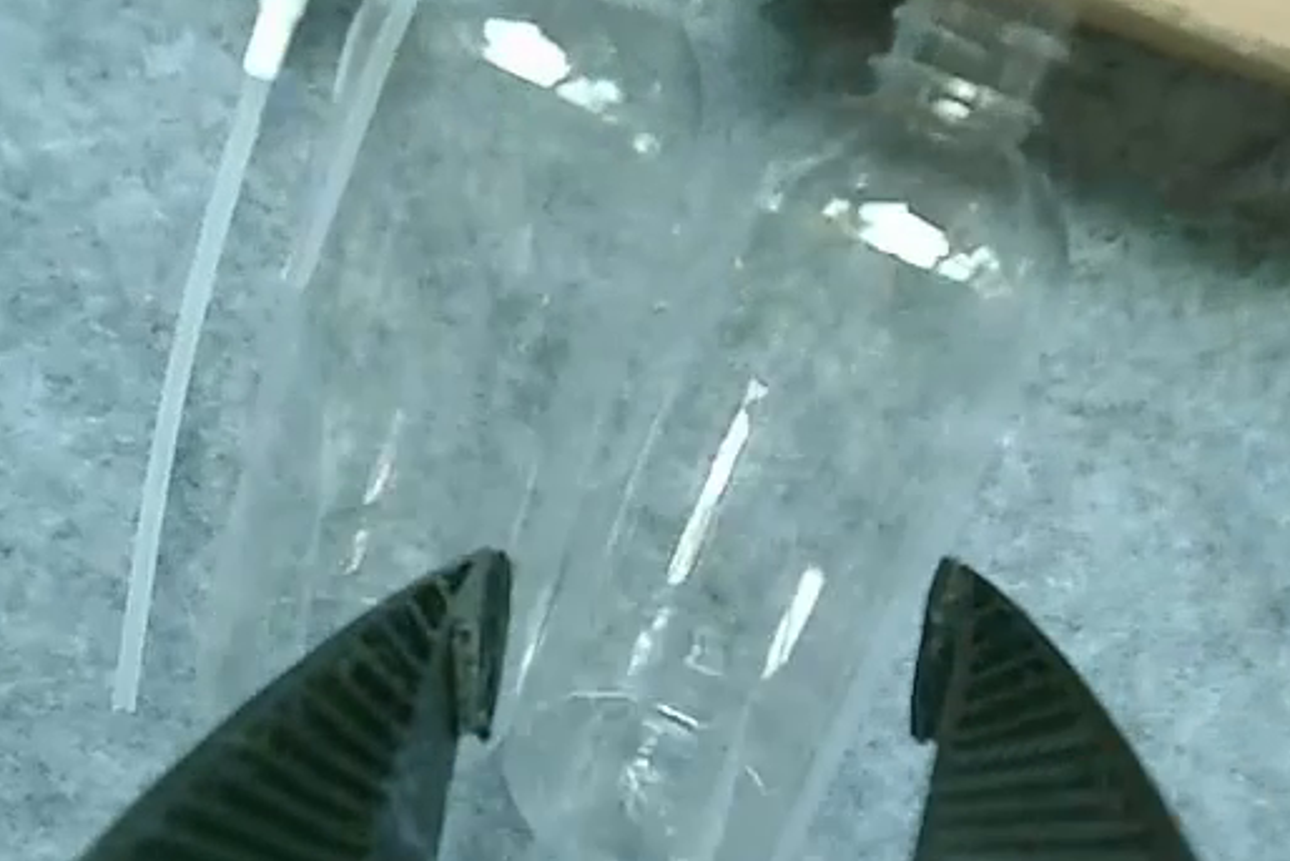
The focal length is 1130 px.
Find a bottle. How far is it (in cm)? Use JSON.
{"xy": [786, 505], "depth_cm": 16.3}
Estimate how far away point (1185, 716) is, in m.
0.169
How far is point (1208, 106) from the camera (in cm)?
14.3
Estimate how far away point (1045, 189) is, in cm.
14.8
